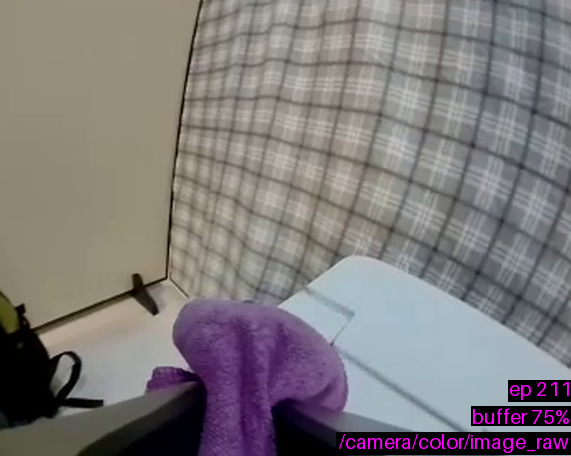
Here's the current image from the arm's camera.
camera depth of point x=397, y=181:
40.1 centimeters.
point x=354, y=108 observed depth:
42.5 centimeters.
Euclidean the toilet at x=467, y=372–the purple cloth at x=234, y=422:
19.6 centimeters.
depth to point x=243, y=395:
8.6 centimeters.
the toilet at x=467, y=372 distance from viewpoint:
16.5 centimeters.
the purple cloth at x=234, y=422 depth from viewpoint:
8.0 centimeters.
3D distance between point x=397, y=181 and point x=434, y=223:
8.7 centimeters.
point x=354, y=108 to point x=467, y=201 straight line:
23.5 centimeters.
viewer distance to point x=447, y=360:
17.4 centimeters.
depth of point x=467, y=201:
34.6 centimeters.
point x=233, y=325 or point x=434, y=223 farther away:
Point x=434, y=223.
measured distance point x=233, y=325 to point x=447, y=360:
18.6 centimeters.
